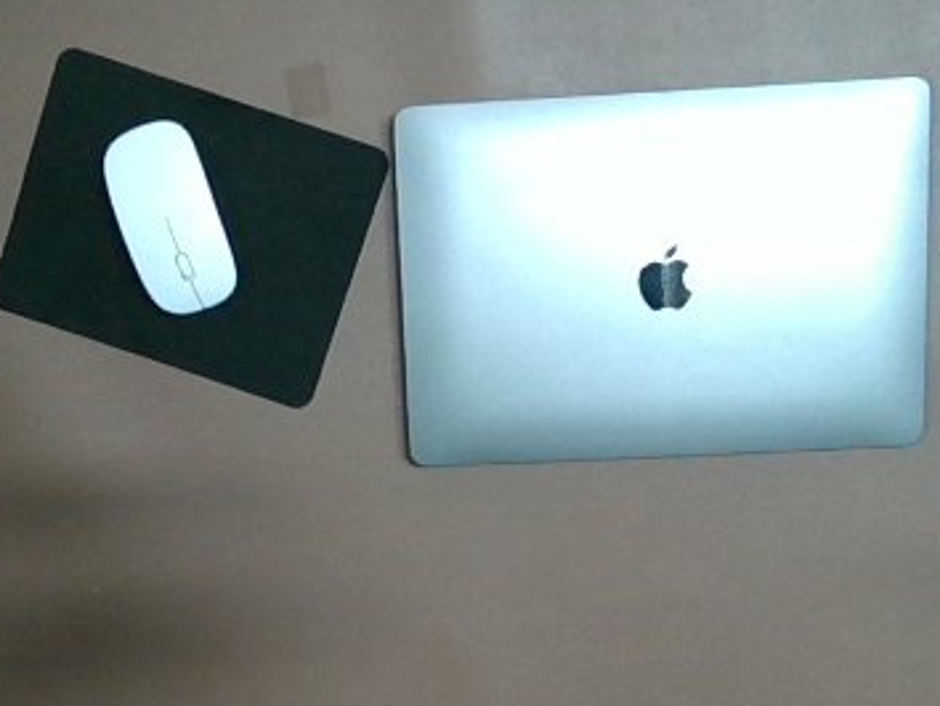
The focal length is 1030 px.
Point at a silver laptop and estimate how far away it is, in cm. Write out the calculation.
Position in the image: (651, 272)
Endpoints: (401, 284), (924, 260)
Size in pixels = sqrt((924 - 401)^2 + (284 - 260)^2) = 524 px
Actual size: about 30.0 cm
Depth = focal length * actual size / size in pixels = 1030 * 30.0 / 524 = 59.0 cm
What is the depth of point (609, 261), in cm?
59.8
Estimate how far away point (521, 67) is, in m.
0.592
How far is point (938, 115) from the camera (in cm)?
58.1
